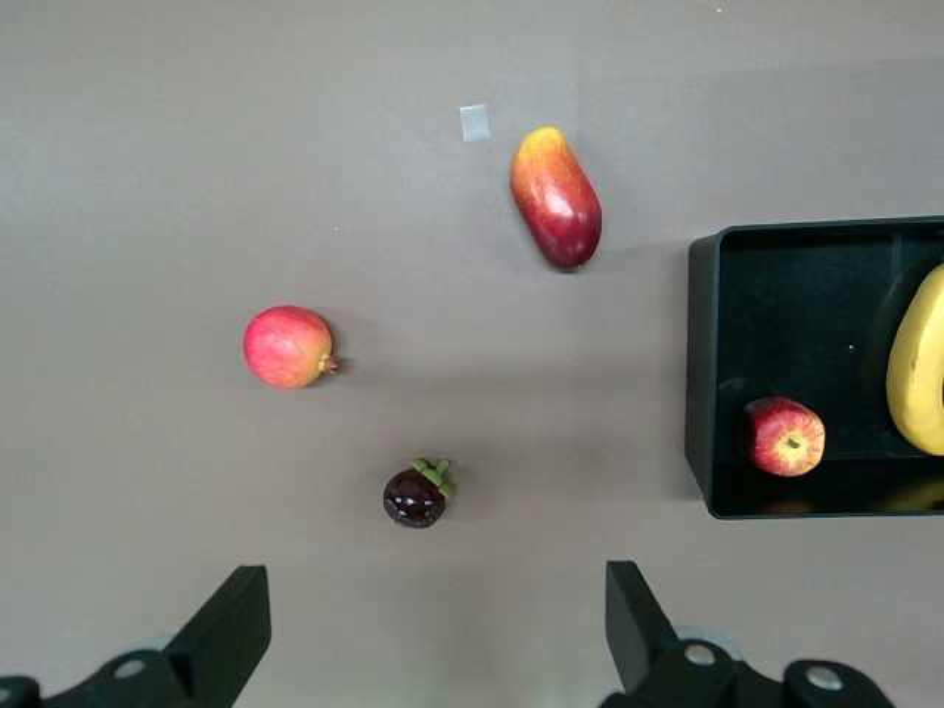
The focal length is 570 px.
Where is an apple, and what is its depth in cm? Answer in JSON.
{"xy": [782, 435], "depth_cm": 49.4}
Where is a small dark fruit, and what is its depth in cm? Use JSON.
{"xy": [418, 494], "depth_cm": 54.2}
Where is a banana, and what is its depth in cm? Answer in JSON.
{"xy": [916, 360], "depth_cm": 50.2}
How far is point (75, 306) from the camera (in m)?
0.575
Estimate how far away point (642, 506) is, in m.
0.584
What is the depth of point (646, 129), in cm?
50.7
